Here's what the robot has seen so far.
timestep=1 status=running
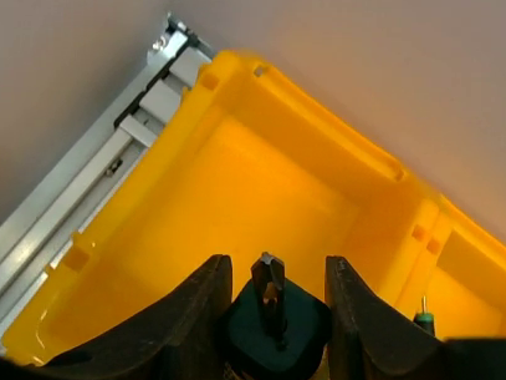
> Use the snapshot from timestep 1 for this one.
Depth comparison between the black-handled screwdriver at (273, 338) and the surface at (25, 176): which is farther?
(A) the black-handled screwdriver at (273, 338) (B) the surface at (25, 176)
B
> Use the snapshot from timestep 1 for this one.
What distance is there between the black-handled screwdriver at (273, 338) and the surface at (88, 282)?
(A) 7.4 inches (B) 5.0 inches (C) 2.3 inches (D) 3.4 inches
D
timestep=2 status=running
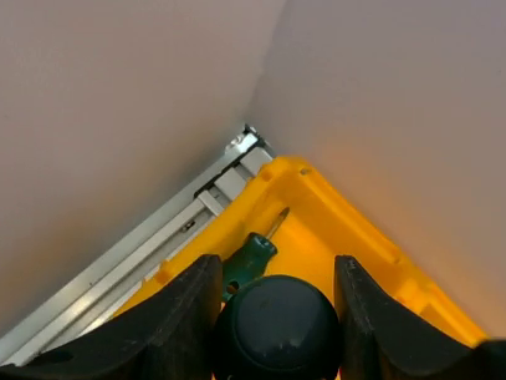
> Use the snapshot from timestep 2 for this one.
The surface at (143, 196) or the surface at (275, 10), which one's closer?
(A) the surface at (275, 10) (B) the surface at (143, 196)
A
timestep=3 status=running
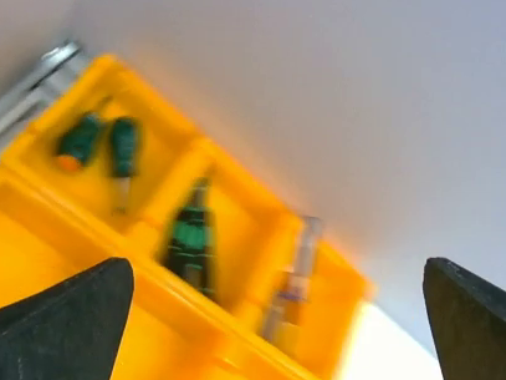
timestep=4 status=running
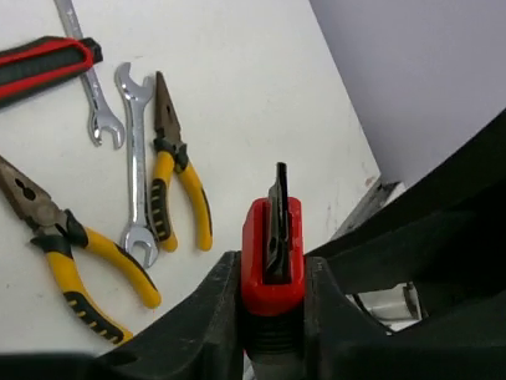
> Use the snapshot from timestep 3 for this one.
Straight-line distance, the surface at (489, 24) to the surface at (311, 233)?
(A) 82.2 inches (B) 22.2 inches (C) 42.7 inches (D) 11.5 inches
D
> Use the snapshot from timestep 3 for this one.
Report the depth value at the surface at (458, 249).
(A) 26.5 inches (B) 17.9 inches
B
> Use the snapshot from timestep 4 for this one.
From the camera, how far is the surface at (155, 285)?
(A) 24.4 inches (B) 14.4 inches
B
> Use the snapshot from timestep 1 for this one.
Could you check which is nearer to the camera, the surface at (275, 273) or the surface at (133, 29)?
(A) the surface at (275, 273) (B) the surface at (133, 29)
A
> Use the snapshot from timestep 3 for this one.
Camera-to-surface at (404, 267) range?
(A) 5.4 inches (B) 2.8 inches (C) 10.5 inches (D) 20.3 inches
D
